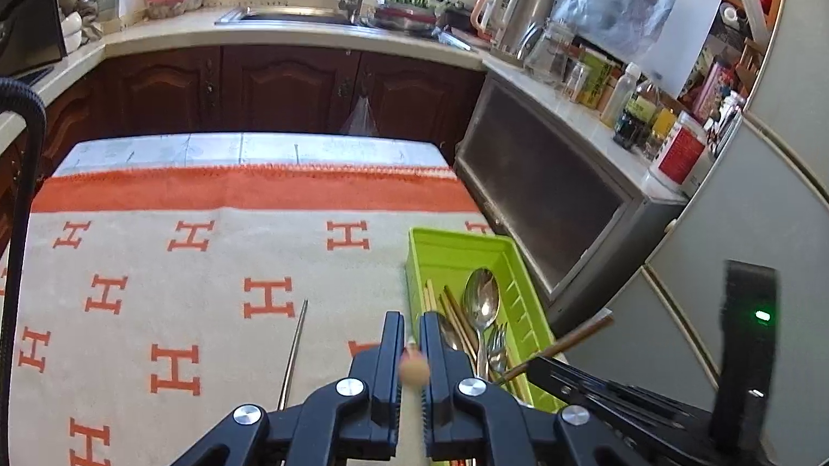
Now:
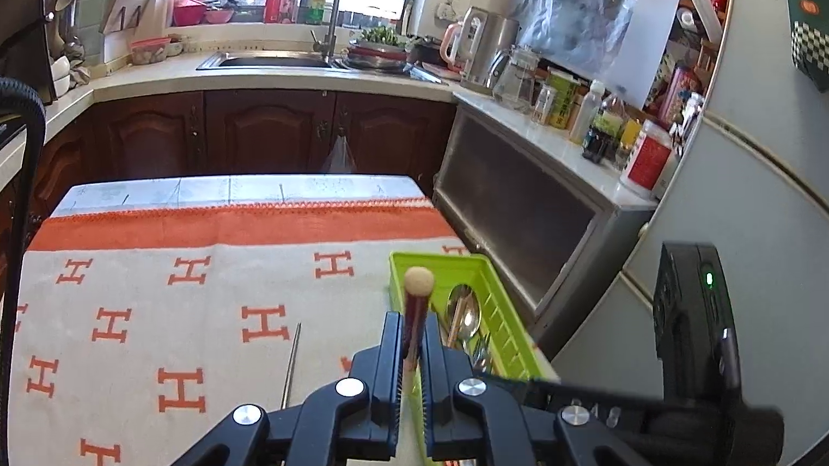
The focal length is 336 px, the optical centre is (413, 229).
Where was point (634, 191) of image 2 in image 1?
[663, 184]
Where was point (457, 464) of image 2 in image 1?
[463, 463]
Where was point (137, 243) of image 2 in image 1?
[139, 205]
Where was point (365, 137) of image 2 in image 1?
[388, 98]
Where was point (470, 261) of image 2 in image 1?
[493, 243]
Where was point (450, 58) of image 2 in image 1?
[481, 26]
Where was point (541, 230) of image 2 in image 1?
[564, 212]
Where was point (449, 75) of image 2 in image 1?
[479, 42]
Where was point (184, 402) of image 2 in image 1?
[178, 382]
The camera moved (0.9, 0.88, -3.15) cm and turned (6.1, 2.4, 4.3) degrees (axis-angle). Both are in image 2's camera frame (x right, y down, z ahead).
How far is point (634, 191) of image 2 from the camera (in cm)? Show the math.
In image 1: (663, 184)
Lens distortion: too large to triangulate
Estimated depth ≈ 61.5 cm
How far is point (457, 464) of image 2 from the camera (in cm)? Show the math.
In image 1: (463, 463)
Lens distortion: too large to triangulate
Estimated depth ≈ 21.9 cm
